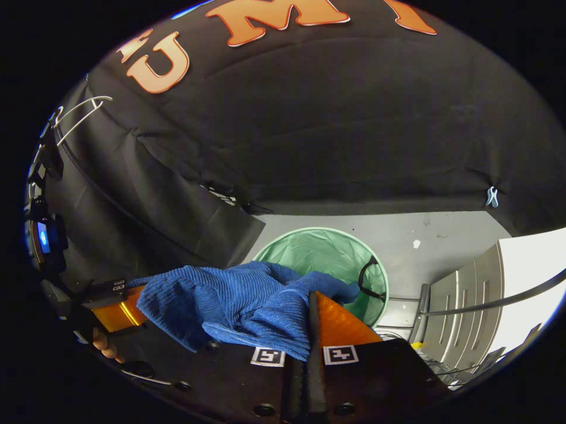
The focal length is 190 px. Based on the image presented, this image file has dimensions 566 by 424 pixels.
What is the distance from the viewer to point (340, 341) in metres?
0.070

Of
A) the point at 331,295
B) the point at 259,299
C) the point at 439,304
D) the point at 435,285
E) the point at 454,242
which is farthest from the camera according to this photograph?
the point at 454,242

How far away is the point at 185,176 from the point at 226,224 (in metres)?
0.368

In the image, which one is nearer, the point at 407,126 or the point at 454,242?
the point at 407,126

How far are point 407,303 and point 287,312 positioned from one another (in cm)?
90.1

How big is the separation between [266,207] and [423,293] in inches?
41.89

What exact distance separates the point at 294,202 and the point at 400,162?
65.0cm

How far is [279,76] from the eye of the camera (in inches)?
18.35

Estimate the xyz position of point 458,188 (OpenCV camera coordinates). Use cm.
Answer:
(100.8, -16.6, 74.0)

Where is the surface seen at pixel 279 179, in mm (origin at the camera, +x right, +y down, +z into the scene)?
(-21, -188, 966)

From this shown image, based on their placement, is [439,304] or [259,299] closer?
[259,299]

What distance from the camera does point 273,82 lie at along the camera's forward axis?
49.2 centimetres

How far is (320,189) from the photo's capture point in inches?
39.09

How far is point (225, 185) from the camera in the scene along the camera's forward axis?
39.29 inches

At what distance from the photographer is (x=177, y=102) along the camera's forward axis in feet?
1.830

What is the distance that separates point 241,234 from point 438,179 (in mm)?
1169

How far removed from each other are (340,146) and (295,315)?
76.0cm

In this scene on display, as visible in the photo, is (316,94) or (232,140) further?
(232,140)

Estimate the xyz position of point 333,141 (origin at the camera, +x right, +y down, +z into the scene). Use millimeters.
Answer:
(200, -325, 699)

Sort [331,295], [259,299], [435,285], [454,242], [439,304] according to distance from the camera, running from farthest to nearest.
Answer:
[454,242] → [435,285] → [439,304] → [331,295] → [259,299]

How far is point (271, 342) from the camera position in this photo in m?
0.069

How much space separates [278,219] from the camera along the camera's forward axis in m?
1.250

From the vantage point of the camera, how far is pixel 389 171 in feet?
2.558
